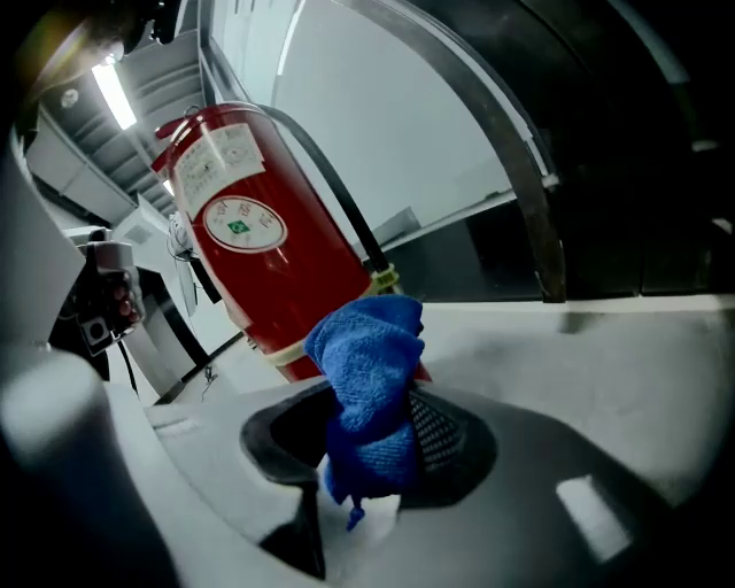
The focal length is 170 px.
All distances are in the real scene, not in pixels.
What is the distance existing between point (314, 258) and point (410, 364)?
90 millimetres

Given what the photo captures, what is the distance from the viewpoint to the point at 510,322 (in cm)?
21.9

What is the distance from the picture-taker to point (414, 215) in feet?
1.079

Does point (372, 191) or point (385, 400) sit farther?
point (372, 191)

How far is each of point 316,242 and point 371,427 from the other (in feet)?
0.378

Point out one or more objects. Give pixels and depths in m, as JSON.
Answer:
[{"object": "hose", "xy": [334, 183], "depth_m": 0.149}, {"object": "blue cloth", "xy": [370, 369], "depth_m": 0.082}]

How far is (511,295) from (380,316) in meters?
0.270

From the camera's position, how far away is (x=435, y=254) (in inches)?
12.65

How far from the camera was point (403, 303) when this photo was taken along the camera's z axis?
0.350 feet

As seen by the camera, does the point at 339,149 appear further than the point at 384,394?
Yes

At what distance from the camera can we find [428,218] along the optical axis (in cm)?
31.0

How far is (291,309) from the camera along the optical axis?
109 millimetres

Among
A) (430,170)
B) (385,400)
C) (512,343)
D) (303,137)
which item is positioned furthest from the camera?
(430,170)

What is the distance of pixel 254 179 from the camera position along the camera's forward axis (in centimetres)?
9.3

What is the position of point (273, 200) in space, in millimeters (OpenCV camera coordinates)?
(-64, -63, 100)

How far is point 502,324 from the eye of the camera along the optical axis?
0.227 metres

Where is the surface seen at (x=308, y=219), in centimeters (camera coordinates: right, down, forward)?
(-4.3, -5.3, 11.4)

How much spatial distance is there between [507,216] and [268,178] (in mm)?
271
